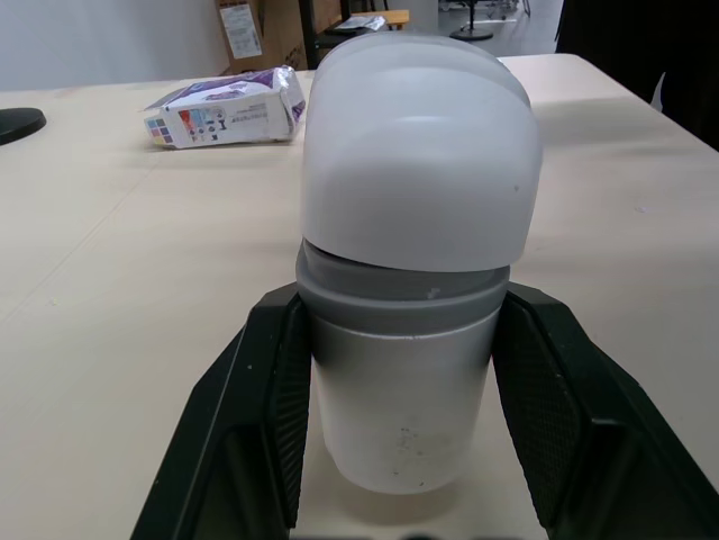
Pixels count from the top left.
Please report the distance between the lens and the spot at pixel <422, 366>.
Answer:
Around 0.078 m
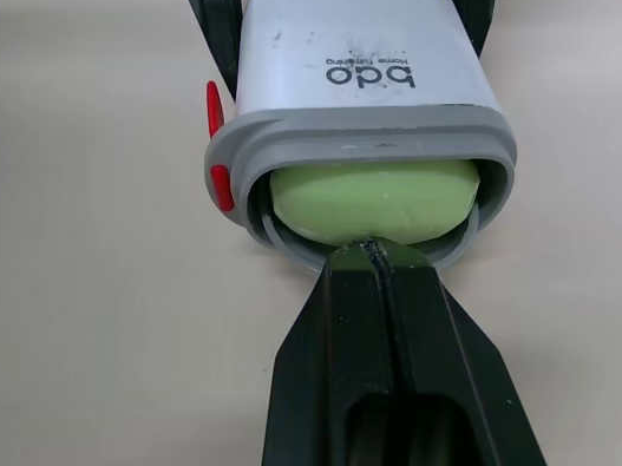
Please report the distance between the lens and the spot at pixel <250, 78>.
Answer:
Around 0.115 m
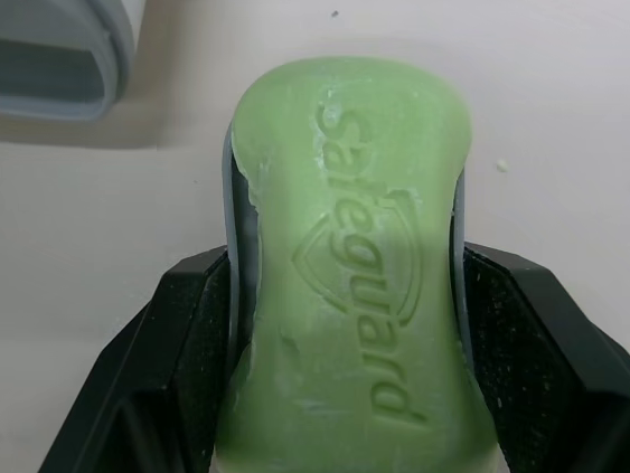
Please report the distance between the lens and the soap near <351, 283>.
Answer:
Around 0.073 m
